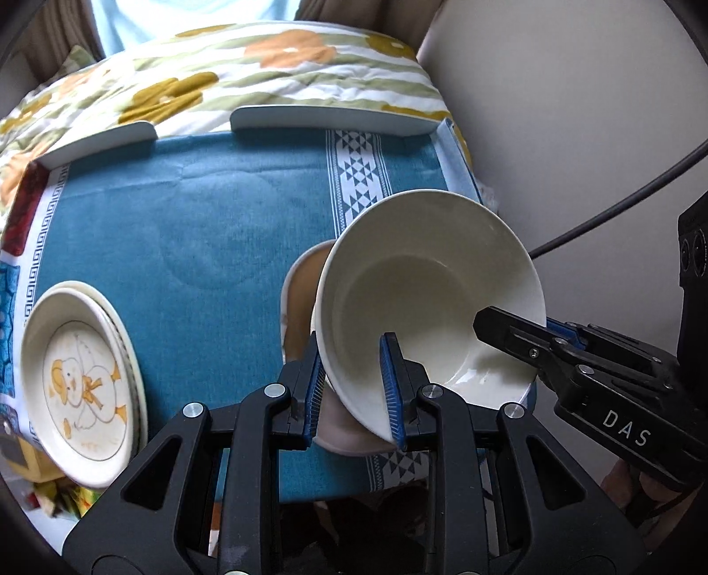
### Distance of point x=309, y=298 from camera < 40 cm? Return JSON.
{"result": true}

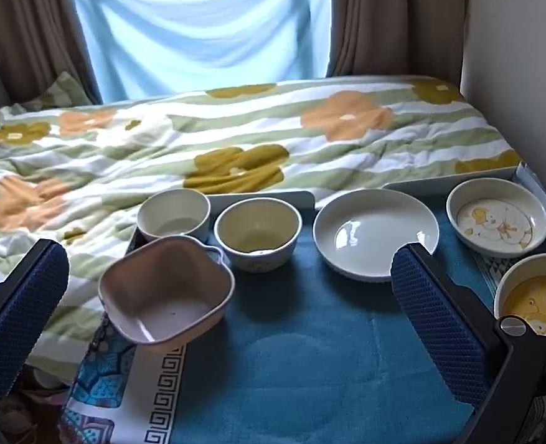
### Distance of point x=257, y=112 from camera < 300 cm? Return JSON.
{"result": true}

